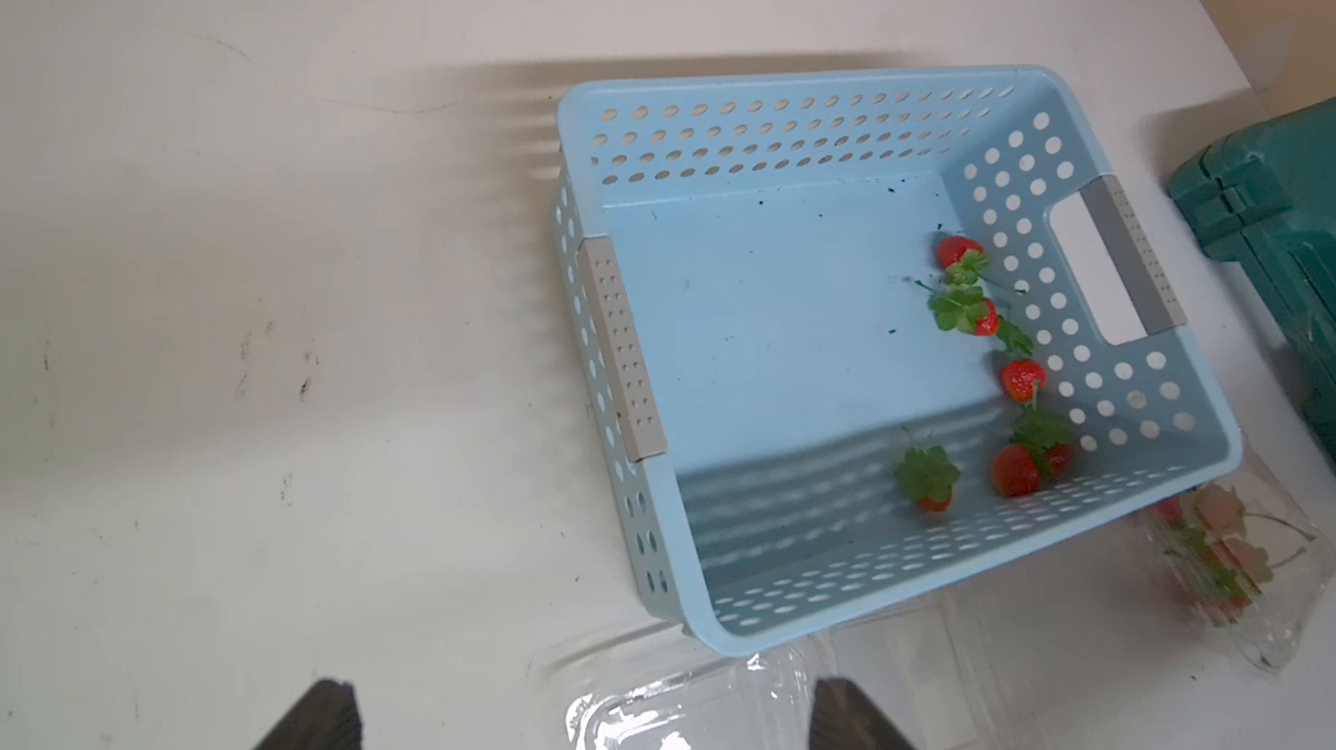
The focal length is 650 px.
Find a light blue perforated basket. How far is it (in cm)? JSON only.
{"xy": [797, 95], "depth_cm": 31.1}
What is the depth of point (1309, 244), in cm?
43.4
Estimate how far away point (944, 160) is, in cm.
41.0
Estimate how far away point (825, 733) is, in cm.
9.0
